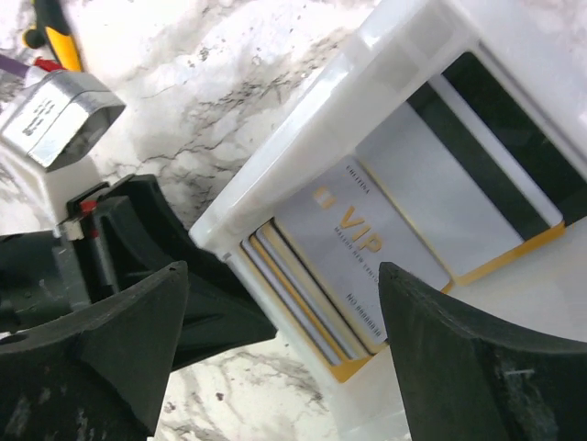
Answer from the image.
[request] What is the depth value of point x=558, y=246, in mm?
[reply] 164 mm.
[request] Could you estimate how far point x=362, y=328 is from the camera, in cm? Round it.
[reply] 19 cm.
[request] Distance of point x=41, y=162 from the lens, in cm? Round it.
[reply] 16 cm.
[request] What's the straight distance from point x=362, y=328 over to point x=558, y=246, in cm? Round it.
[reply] 10 cm.
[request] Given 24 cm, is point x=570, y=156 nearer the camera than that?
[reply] Yep.
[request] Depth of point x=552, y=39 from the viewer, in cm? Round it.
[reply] 15 cm.
